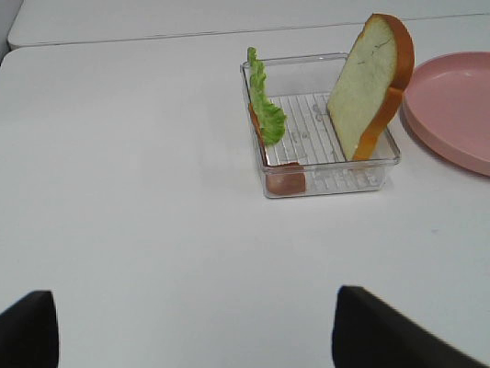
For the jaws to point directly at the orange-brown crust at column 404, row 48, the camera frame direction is up.
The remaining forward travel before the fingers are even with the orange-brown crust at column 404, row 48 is 32.7 cm.
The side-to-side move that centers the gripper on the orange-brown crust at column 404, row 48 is 19.3 cm right.
